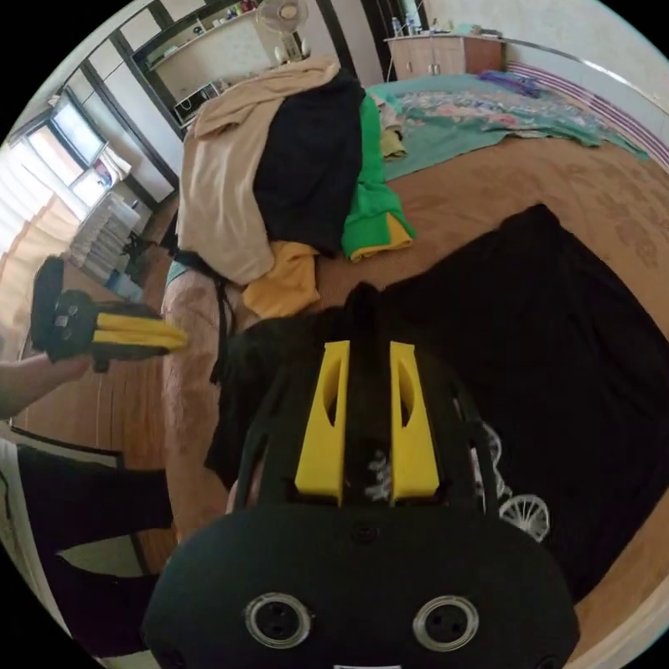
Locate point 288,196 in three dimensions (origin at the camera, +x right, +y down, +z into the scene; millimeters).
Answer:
(-101, -288, 456)

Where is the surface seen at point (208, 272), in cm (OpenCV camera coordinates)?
(-37.0, -18.1, 64.1)

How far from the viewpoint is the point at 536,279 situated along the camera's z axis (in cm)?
37.0

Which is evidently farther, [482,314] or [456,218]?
[456,218]

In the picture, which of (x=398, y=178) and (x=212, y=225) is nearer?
(x=212, y=225)

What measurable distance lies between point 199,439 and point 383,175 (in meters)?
0.850

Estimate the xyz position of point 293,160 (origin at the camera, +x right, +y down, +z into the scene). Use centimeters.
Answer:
(-9.8, -38.0, 44.7)

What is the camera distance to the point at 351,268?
0.532m

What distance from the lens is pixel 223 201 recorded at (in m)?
0.433

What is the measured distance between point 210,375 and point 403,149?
900 millimetres

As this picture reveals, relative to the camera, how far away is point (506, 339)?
13.87 inches

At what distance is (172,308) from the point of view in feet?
2.106

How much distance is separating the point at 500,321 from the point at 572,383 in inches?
7.12

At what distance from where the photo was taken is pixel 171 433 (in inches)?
18.44

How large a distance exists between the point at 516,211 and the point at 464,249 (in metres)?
0.241

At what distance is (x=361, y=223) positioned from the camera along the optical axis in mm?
532

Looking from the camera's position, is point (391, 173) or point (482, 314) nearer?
point (482, 314)

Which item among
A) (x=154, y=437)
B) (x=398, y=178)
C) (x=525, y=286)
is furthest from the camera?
(x=398, y=178)

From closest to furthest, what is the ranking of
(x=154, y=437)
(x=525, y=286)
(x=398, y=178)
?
(x=525, y=286), (x=154, y=437), (x=398, y=178)

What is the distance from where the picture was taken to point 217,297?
588mm

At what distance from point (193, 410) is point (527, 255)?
32.51 inches

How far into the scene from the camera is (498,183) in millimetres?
526
